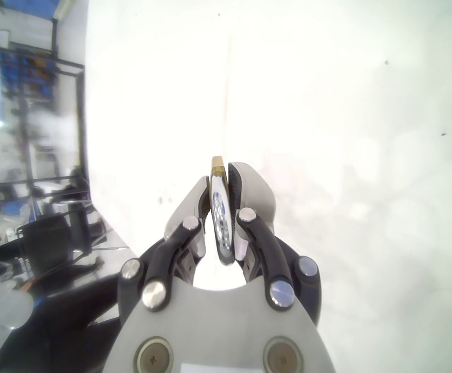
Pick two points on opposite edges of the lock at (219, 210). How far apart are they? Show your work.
True size ≈ 1.1 cm
Edges: (211, 212), (230, 209)
Apparent size = sqrt((230 - 211)^2 + (212 - 209)^2) = 19 px
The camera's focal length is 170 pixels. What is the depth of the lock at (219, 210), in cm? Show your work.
Depth = focal length * true size / apparent size = 170 * 1.1 / 19 = 9.8 cm
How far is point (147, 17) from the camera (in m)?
0.221
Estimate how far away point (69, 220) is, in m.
1.378
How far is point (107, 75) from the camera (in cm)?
32.5
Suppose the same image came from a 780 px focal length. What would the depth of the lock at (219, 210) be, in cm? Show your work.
Depth = focal length * true size / apparent size = 780 * 1.1 / 19 = 45.2 cm
